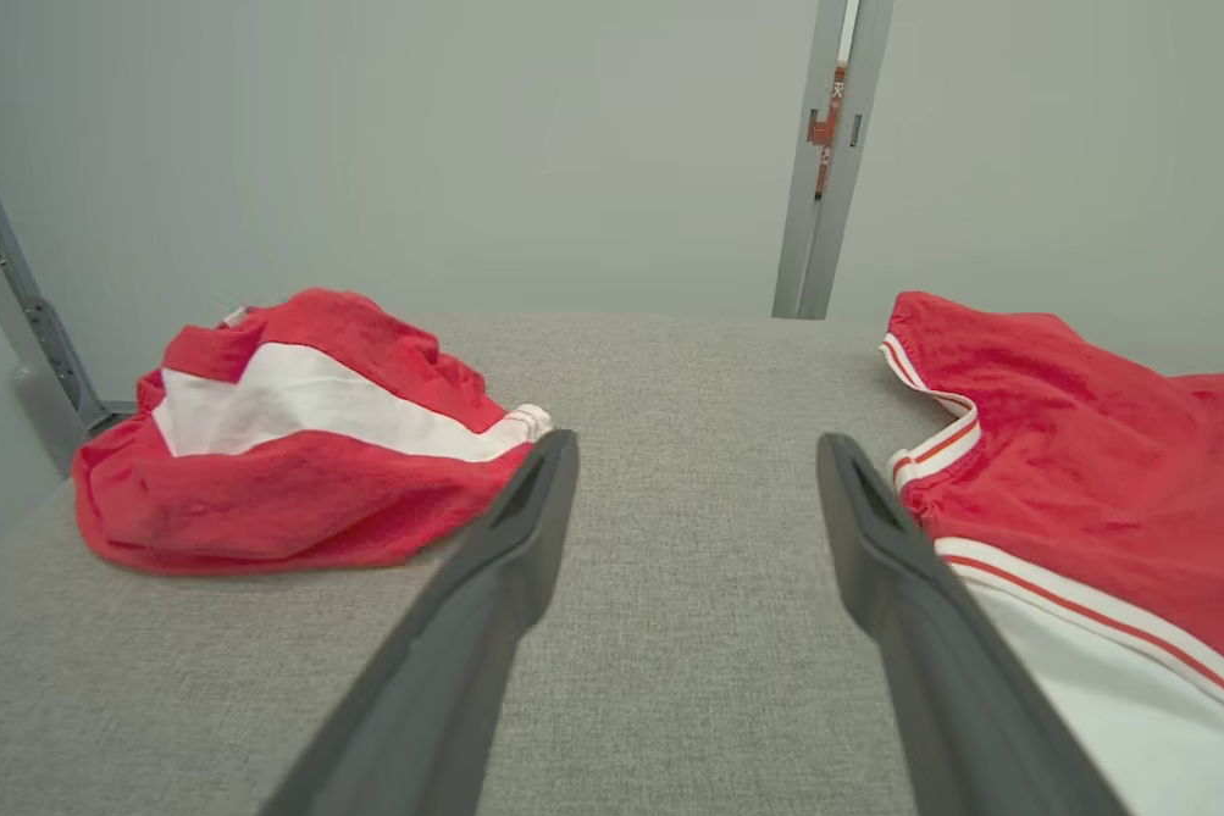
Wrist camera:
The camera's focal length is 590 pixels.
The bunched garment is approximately 11 cm in width.
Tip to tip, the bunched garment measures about 23 cm.
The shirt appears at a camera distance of 26 cm.
